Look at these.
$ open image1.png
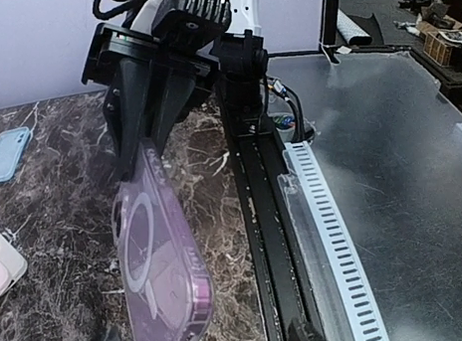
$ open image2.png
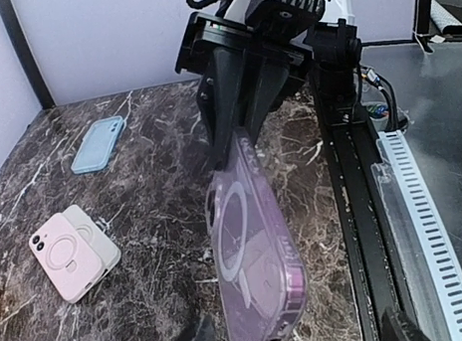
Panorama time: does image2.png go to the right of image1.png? no
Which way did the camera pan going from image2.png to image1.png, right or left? right
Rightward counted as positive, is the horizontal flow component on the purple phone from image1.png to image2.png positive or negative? positive
